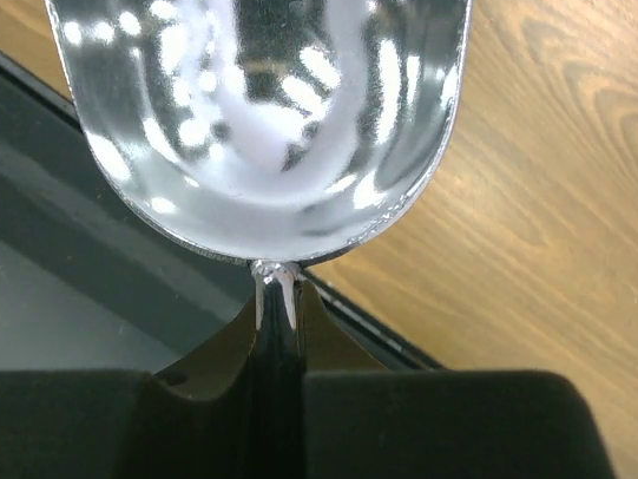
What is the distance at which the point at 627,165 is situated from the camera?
24.4 cm

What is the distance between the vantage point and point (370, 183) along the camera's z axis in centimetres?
11.4

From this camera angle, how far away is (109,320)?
368mm

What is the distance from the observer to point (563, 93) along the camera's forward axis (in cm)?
22.9

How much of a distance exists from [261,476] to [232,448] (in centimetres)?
2.4

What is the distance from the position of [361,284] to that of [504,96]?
14.5 centimetres

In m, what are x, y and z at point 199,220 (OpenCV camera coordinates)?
(-0.029, -0.005, 0.111)

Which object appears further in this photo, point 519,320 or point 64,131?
point 519,320

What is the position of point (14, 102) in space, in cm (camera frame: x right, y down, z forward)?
(-19.0, -8.6, 27.9)

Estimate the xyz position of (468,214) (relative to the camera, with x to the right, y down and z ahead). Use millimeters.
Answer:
(88, -15, 273)

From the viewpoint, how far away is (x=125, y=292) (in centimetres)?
34.9

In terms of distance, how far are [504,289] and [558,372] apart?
0.084m

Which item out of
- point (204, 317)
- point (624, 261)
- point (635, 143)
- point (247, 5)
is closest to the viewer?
point (247, 5)

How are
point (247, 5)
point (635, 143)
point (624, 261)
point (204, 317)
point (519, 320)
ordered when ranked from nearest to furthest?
point (247, 5), point (635, 143), point (624, 261), point (519, 320), point (204, 317)

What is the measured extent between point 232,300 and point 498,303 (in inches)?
7.18

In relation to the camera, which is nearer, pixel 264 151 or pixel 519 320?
pixel 264 151

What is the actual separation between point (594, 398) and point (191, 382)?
353 millimetres

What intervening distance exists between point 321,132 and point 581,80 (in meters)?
0.181

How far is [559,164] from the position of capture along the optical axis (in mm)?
249

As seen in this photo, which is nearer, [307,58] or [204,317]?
[307,58]

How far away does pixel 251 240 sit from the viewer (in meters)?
0.112

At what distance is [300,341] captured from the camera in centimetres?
9.5

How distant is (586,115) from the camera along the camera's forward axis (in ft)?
0.765
